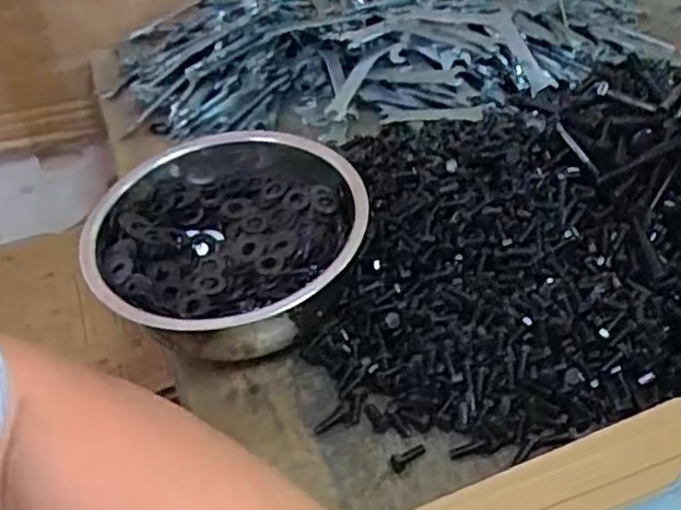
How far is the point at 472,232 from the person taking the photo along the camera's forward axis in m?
0.472

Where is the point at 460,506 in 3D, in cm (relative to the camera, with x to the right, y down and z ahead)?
(5.8, 12.1, 35.1)

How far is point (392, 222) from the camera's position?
0.492 meters

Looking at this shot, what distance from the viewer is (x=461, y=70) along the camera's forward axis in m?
0.711

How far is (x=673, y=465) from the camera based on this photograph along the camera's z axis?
35.8 cm

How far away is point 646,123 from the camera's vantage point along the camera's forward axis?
51.7 centimetres

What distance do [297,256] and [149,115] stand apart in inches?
11.70

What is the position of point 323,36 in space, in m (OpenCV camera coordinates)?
(-0.016, -0.221, 0.757)

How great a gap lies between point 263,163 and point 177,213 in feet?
0.231

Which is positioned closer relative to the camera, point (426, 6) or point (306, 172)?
point (306, 172)

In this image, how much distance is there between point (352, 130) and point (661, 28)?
16.91 inches

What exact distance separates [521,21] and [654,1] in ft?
1.012

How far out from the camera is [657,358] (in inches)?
16.57

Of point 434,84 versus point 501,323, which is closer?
point 501,323

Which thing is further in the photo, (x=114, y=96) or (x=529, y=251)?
(x=114, y=96)

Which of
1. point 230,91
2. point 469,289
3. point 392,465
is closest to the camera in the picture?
point 392,465

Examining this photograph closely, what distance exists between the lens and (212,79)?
0.697 meters

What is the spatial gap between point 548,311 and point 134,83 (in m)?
0.502

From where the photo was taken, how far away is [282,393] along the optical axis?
1.495ft

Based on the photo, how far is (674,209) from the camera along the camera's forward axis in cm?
49.3

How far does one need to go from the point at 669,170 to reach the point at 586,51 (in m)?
0.244

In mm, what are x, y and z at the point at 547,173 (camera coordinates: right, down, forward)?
(142, -56, 497)

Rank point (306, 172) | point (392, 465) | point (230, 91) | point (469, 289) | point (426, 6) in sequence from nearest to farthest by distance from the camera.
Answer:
point (392, 465) → point (469, 289) → point (306, 172) → point (230, 91) → point (426, 6)
